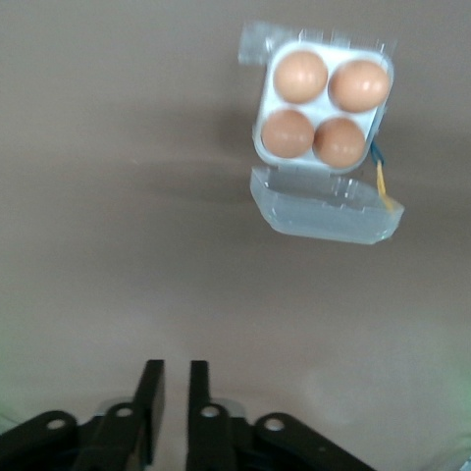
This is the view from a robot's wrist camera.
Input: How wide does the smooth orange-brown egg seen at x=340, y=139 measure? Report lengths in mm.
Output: 42mm
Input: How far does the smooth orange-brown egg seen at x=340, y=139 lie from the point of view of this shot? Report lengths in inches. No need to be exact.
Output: 13in
